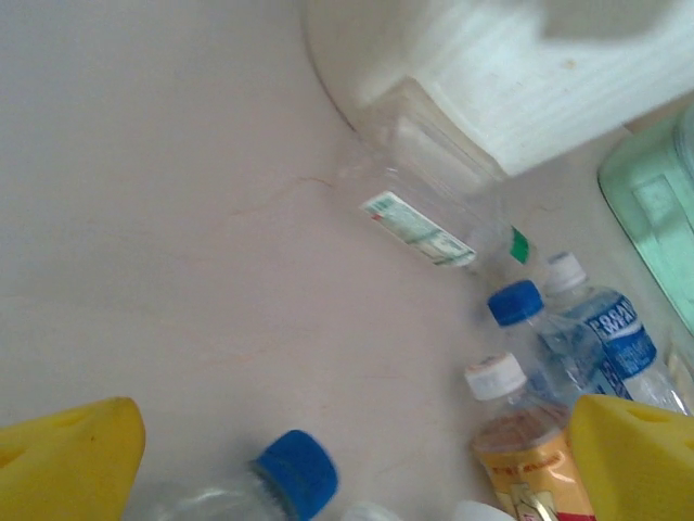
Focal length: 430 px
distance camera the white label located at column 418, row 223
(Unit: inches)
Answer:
9.5 in
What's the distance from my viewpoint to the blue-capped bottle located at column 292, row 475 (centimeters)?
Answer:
15.1 cm
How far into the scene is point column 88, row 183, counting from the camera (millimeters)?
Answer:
185 mm
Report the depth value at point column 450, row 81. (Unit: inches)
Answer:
9.2 in
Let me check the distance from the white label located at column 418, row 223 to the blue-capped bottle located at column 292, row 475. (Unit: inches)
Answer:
5.7 in
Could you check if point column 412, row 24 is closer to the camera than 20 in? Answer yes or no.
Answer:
Yes
